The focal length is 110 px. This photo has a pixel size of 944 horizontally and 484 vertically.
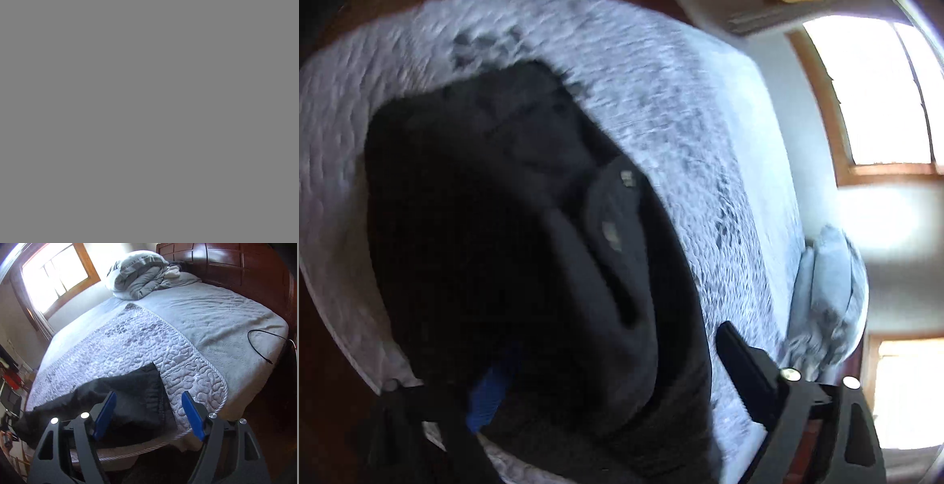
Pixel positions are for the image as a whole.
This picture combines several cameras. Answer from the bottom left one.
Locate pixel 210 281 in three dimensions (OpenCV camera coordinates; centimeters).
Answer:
(52.1, -70.8, 67.1)

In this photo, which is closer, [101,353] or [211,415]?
[211,415]

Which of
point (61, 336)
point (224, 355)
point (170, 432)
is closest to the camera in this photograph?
point (170, 432)

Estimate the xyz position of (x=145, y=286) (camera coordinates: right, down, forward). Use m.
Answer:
(-0.036, -0.687, 0.826)

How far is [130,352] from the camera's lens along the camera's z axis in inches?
16.20

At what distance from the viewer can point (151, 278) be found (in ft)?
2.677

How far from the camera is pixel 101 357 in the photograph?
0.465 meters

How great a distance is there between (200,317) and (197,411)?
458 mm

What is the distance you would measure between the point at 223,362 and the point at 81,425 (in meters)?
0.337

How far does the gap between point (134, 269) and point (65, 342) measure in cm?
96.8

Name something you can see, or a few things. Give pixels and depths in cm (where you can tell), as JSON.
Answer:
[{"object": "dark wooden headboard", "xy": [241, 267]}, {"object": "bedspread", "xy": [148, 347], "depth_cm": 39.5}, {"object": "black cable", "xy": [252, 346]}, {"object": "window", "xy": [55, 274]}]

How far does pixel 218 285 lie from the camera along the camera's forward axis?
0.623m

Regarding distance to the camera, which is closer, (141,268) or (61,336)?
(141,268)

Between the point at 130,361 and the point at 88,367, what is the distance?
21.9cm

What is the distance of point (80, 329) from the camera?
3.181 feet

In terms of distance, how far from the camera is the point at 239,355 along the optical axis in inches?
10.42

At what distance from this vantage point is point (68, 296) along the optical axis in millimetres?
1433

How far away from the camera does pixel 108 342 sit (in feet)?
1.758
